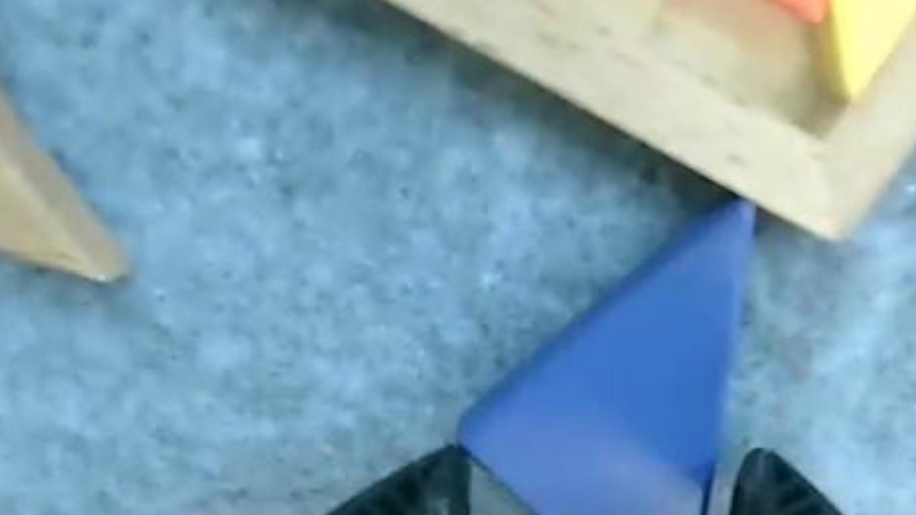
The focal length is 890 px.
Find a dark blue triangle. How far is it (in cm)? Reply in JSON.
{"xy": [603, 433], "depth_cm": 11.5}
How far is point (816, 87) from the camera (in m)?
0.099
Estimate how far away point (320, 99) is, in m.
0.107
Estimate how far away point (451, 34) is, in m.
0.104
